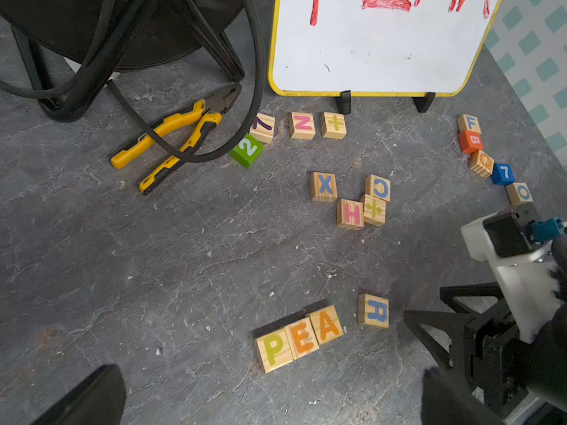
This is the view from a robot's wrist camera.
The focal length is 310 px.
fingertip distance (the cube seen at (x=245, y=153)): 28 cm.
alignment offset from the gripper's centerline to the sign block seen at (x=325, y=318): Right 6 cm, down 15 cm.
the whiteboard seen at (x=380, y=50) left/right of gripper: Right.
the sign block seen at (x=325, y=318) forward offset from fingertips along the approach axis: 17 cm.
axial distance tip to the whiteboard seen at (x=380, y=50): 39 cm.
